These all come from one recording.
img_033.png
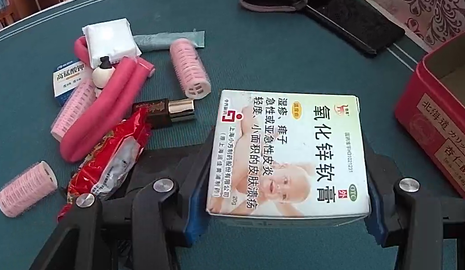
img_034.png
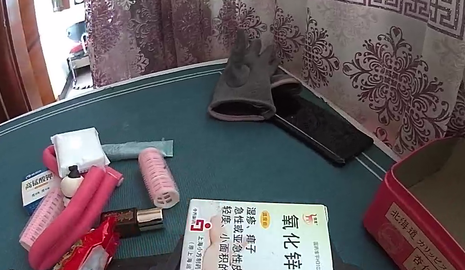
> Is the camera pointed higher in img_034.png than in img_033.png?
yes
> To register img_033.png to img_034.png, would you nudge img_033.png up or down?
down
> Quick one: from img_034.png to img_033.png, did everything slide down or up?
up
